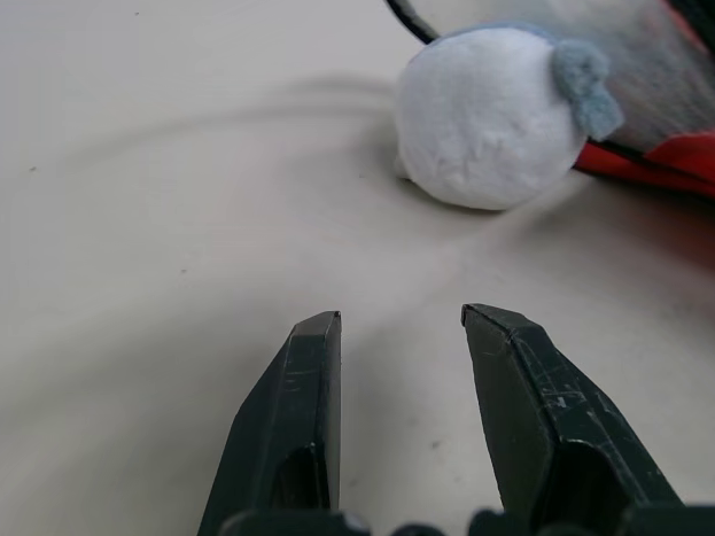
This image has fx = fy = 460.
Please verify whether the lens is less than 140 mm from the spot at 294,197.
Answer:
No.
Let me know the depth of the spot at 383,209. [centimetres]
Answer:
19.0
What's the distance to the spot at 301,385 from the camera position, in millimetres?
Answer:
71
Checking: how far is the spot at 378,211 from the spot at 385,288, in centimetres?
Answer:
4.0
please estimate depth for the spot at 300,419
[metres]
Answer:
0.065
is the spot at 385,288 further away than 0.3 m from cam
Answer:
No.
